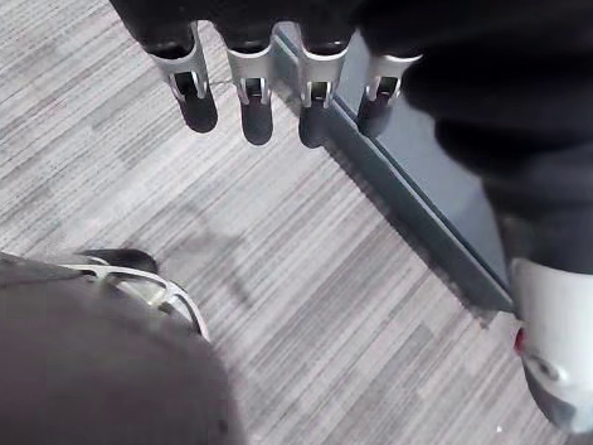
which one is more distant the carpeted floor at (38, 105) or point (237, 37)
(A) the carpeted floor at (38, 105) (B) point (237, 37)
(A) the carpeted floor at (38, 105)
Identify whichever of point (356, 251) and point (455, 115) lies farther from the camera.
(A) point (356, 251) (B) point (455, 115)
(A) point (356, 251)
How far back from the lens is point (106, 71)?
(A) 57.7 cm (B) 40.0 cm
(A) 57.7 cm
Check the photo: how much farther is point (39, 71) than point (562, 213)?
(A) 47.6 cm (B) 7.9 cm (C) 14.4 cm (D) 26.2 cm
(A) 47.6 cm
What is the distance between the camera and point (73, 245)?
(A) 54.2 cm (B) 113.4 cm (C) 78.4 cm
(A) 54.2 cm
